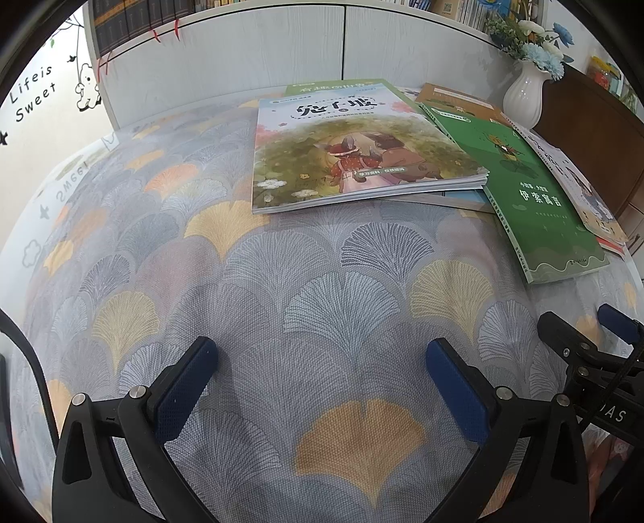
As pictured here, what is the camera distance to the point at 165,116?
12.49 inches

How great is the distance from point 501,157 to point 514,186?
4.6 centimetres

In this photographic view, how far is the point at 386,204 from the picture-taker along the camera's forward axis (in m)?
0.16

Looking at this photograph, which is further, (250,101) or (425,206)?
(250,101)

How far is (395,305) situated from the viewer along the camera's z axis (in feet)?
0.40

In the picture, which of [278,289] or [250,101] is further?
[250,101]

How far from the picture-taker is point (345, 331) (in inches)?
4.51

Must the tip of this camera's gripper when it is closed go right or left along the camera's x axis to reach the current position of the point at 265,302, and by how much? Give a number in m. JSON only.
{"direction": "left", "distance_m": 0.027}

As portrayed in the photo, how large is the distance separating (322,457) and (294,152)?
0.20 m

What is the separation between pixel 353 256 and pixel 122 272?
15.4 cm

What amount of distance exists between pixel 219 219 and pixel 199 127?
195 millimetres

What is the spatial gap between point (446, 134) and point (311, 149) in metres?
0.14

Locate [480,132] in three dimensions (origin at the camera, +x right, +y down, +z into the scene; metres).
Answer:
(0.183, -0.152, 0.203)

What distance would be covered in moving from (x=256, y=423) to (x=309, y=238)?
0.10 metres

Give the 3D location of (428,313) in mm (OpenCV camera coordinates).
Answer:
(58, 24, 119)

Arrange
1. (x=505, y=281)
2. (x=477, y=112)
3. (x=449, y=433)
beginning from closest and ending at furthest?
1. (x=449, y=433)
2. (x=505, y=281)
3. (x=477, y=112)

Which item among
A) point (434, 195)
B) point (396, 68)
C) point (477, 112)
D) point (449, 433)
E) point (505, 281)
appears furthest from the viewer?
point (396, 68)

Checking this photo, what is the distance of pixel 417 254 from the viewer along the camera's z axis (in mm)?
139

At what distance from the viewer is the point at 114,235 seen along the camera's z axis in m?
0.15

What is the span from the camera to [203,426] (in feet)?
0.29

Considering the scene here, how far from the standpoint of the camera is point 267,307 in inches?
4.77

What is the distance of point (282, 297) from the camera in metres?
0.12

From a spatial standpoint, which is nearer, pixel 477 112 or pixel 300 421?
pixel 300 421

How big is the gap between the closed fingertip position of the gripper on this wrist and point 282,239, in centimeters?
5.7

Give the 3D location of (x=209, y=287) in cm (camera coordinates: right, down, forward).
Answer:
(-5.9, 1.1, 12.7)

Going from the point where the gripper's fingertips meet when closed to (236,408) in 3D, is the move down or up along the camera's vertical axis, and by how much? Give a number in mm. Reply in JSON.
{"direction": "down", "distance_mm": 29}

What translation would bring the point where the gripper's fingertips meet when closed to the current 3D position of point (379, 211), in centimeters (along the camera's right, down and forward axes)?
(4.1, -7.2, 2.7)
